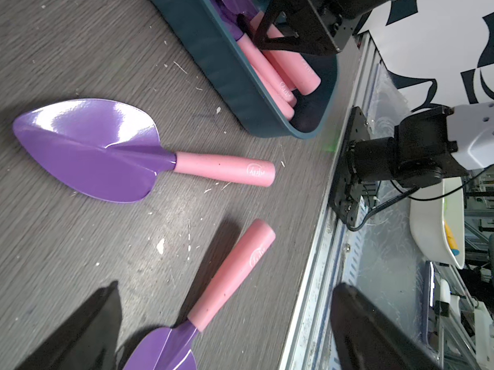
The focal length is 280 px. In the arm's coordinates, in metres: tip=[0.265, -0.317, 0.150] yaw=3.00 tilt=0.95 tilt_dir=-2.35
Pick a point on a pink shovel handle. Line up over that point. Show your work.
Pink shovel handle: pixel (225, 166)
Where the gripper would land: (220, 303)
Error right in the image ≈ 0.090 m
Error up in the image ≈ 0.069 m
Image right, in the arm's axes = (cos(yaw), sin(yaw)) = (cos(3.00), sin(3.00)) = (-0.990, 0.141)
Image up, in the arm's axes = (-sin(yaw), cos(yaw)) = (-0.141, -0.990)
Move = error right × image right + error up × image up = 0.090 × (-0.990, 0.141) + 0.069 × (-0.141, -0.990) = (-0.099, -0.056) m
New position = tip + move = (0.265, -0.317) + (-0.099, -0.056) = (0.166, -0.373) m
Distance to move = √((-0.099)² + (-0.056)²) = 0.114 m
Lined up to begin with (within 0.02 m)? 0.114 ≥ 0.02, so no
